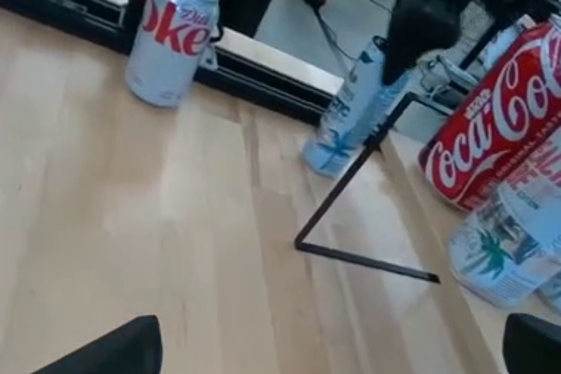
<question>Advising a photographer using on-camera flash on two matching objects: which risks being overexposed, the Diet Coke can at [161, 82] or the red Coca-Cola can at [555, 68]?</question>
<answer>the red Coca-Cola can</answer>
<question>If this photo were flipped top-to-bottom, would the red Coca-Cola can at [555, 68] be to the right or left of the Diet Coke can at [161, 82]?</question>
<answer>right</answer>
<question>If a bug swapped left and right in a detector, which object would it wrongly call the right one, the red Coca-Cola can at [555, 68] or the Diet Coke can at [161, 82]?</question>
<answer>the Diet Coke can</answer>
